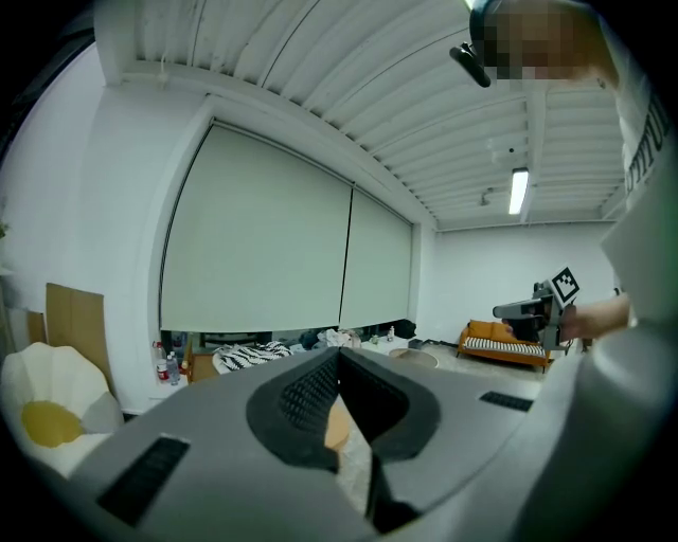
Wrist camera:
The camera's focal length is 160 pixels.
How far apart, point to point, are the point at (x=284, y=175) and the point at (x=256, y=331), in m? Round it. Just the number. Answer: 1.5
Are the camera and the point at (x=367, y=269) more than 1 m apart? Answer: yes
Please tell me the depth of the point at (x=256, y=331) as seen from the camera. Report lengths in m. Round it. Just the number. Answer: 1.3
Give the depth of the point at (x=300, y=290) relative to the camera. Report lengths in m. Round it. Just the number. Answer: 1.6
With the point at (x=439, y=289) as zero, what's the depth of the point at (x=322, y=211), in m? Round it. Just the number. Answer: -1.8
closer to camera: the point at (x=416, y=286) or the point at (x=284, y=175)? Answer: point at (x=284, y=175)
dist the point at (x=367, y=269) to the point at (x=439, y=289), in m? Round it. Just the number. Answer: 2.5
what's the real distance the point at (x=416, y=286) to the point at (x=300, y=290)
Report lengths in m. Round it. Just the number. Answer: 2.4
